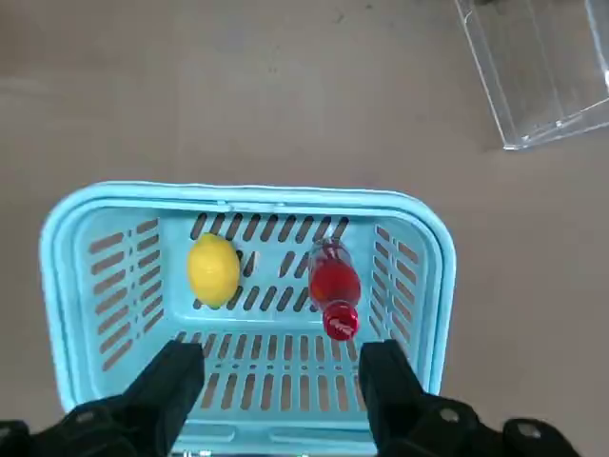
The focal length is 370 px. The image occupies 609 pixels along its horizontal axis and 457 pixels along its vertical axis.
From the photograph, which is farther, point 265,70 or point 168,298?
point 168,298

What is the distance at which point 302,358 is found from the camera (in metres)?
0.429

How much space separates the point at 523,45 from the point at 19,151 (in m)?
0.602

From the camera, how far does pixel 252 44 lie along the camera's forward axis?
0.412 metres

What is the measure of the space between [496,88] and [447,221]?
0.540 ft

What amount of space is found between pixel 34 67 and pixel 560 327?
28.79 inches

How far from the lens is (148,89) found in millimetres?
421

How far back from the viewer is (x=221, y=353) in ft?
1.421

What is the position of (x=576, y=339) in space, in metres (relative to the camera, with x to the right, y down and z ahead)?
(0.368, 0.147, 0.500)

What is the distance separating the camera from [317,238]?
46.3 cm

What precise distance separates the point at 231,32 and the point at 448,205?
0.325 metres

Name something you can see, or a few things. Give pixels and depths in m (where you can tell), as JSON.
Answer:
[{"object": "clear rack", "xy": [533, 86]}, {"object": "blue basket", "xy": [248, 197], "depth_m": 0.272}, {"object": "yellow fruit", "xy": [214, 269], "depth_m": 0.409}, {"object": "red drink bottle", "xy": [333, 287], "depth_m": 0.336}]

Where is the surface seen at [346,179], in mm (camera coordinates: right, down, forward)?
(48, -64, 448)

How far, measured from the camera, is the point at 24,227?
0.455 metres

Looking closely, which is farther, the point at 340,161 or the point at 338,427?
the point at 340,161

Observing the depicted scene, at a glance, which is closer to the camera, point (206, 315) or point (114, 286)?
point (114, 286)

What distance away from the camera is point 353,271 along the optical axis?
0.363 metres

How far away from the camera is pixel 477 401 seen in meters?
0.521
